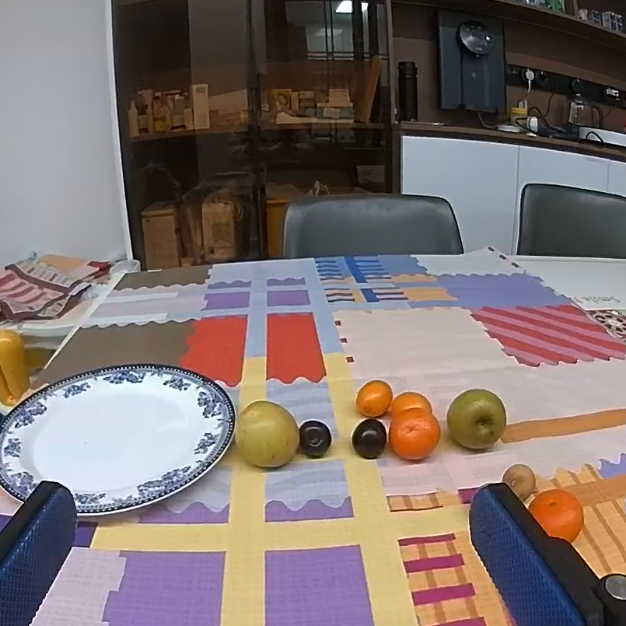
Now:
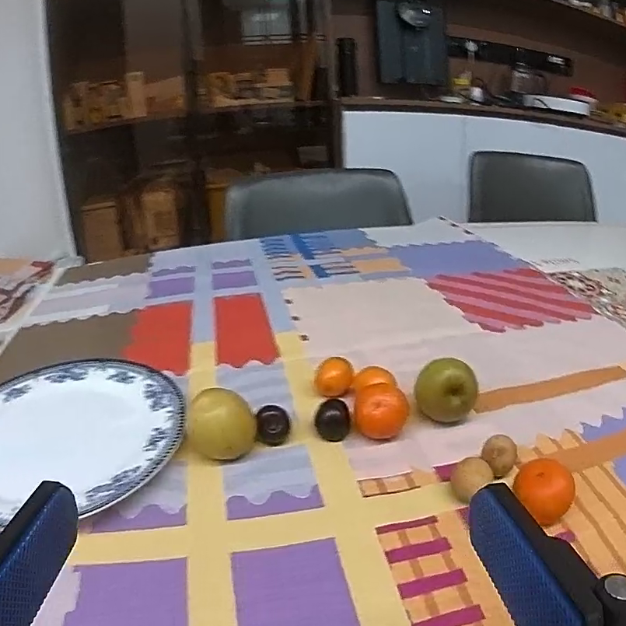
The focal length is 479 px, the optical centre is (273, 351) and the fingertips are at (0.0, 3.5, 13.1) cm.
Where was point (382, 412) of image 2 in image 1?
[415, 435]
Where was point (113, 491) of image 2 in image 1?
[162, 487]
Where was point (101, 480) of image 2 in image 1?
[152, 476]
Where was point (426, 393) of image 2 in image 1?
[457, 420]
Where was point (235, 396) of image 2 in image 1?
[282, 410]
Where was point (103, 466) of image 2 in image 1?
[154, 464]
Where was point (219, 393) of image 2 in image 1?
[267, 407]
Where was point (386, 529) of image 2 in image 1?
[407, 541]
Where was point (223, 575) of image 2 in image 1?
[257, 570]
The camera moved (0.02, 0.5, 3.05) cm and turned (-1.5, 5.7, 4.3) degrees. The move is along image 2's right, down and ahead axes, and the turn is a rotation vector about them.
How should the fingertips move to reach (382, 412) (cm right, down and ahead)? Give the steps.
Match in image 1: (415, 435)
Lens distortion: too large to triangulate
Depth ≈ 32.1 cm
Right of the camera ≈ 7.5 cm
Down from the camera ≈ 4.2 cm
From the fingertips = (right, down, depth) - fingertips = (7.5, 4.2, 32.1) - (0.0, 3.5, 13.1) = (7.5, 0.7, 19.0) cm
Between the fingers? no
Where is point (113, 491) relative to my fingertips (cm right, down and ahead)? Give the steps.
Match in image 1: (162, 487)
Lens distortion: too large to triangulate
Depth ≈ 28.5 cm
Right of the camera ≈ -10.2 cm
Down from the camera ≈ 8.9 cm
From the fingertips = (right, down, depth) - fingertips = (-10.2, 8.9, 28.5) - (0.0, 3.5, 13.1) = (-10.2, 5.4, 15.4) cm
Between the fingers? no
